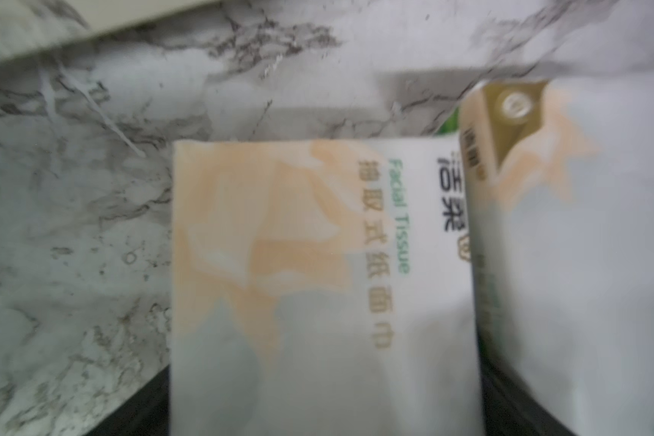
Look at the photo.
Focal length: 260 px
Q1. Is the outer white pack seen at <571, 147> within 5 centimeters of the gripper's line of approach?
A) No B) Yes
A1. A)

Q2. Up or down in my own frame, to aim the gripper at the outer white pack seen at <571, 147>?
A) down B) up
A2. B)

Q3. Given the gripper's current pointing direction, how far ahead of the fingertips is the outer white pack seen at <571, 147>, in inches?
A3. 0.2 inches

